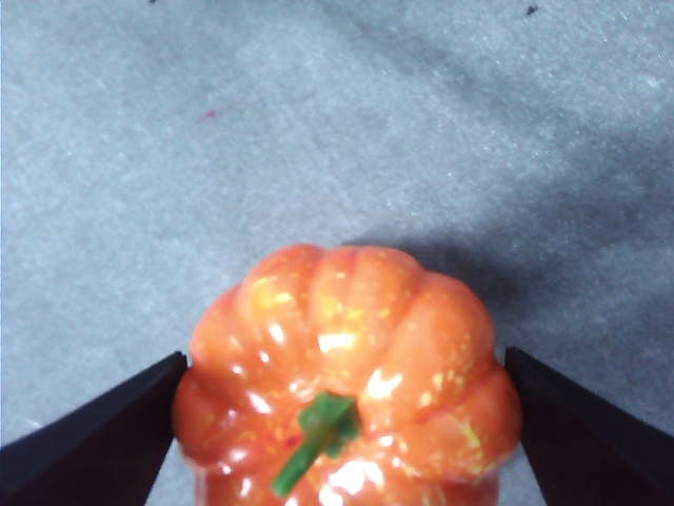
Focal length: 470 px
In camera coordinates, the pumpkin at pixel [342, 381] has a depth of 9cm.
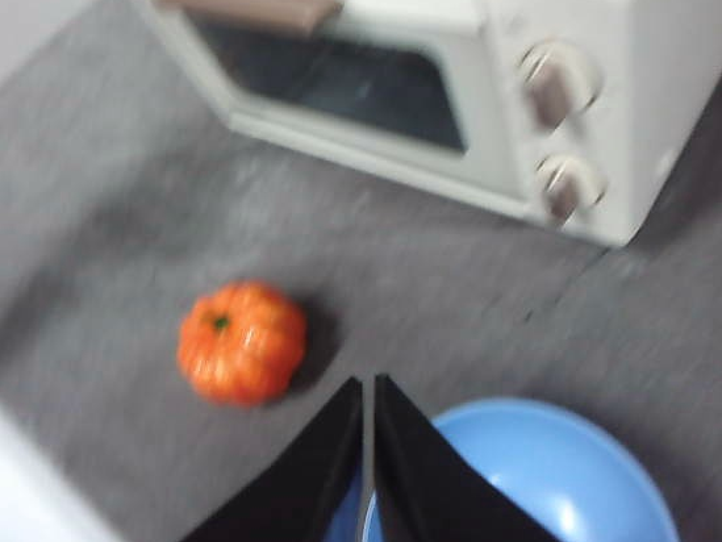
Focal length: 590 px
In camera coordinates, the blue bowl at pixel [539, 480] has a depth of 31cm.
